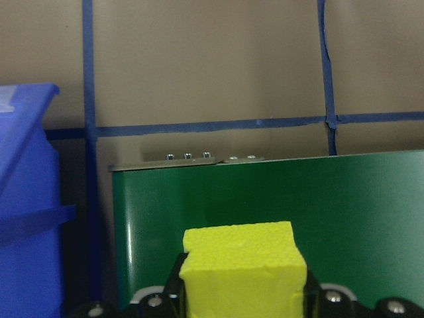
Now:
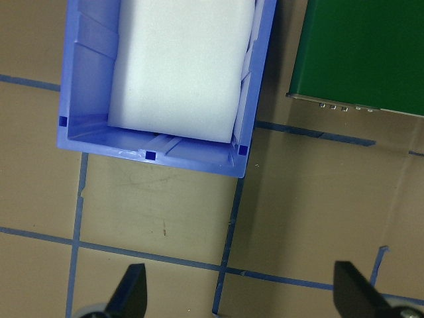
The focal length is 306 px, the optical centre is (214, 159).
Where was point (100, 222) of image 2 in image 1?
out of view
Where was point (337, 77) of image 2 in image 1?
out of view
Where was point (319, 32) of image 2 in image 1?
[141, 275]
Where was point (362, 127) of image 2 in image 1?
out of view
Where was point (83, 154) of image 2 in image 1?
out of view
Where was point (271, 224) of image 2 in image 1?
out of view
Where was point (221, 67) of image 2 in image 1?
out of view
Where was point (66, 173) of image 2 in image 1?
out of view
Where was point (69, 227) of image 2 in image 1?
out of view
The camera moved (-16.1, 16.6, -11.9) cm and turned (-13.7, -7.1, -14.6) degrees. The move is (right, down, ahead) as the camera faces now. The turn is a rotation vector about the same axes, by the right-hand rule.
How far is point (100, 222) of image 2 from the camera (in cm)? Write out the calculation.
Match in image 1: out of view, so can't triangulate
Estimated depth ≈ 49.0 cm
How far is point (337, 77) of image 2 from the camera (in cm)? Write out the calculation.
Match in image 1: out of view, so can't triangulate
Estimated depth ≈ 36.8 cm
